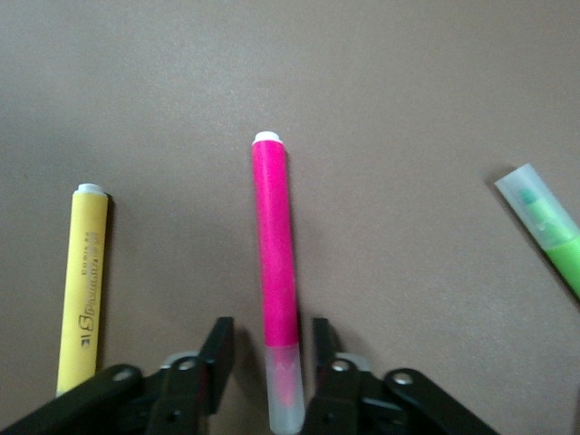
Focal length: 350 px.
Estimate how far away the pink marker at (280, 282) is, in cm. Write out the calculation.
Real size: about 1.4 cm
Endpoints: (261, 284), (294, 282)
Size in pixels = sqrt((294 - 261)^2 + (284 - 282)^2) = 33 px
Depth = focal length * real size / size in pixels = 350 * 1.4 / 33 = 14.8 cm
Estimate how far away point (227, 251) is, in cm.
16.8
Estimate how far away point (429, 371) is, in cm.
14.7
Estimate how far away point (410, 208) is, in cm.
15.9
